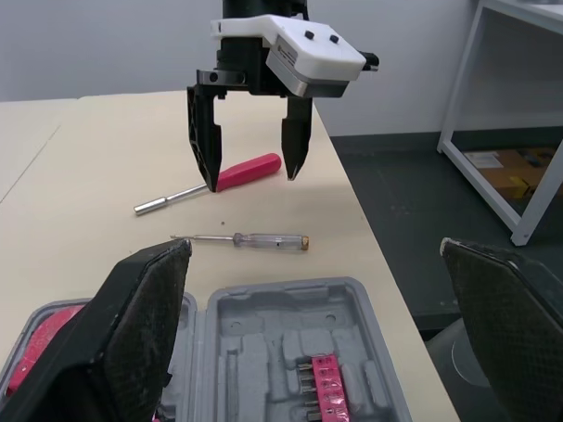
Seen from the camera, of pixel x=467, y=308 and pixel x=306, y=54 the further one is pixel x=306, y=54.
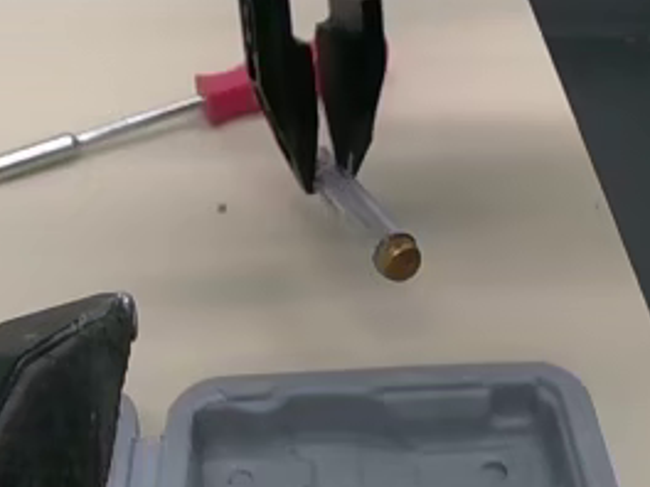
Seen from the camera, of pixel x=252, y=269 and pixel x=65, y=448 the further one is pixel x=252, y=269.
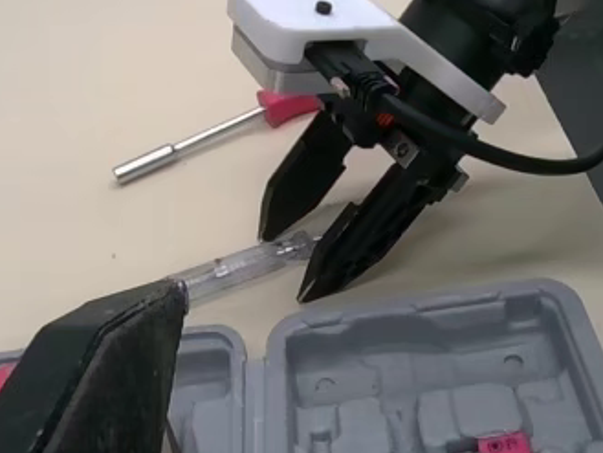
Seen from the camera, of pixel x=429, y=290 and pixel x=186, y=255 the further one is pixel x=186, y=255.
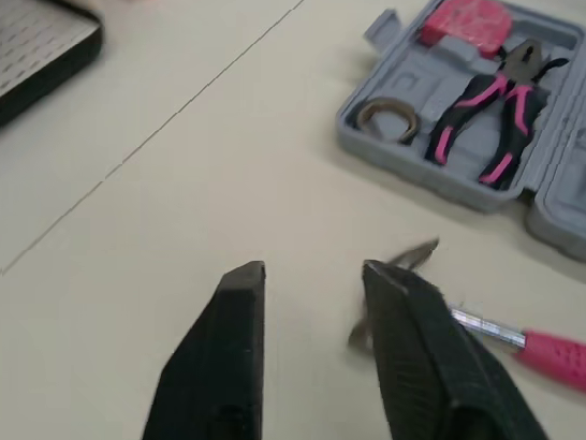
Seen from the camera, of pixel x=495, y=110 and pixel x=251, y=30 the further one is pixel x=251, y=30.
